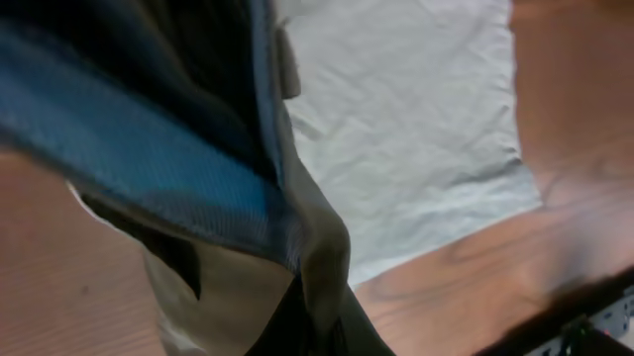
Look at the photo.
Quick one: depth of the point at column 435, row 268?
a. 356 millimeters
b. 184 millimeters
a
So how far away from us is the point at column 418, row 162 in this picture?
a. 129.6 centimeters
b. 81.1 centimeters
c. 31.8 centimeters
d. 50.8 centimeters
c
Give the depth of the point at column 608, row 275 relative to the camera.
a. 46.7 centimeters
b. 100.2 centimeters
a
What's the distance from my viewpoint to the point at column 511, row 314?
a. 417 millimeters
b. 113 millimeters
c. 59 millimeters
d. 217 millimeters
a
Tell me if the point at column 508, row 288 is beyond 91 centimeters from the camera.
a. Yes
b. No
b
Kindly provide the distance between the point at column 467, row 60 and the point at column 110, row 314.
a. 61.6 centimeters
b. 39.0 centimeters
b
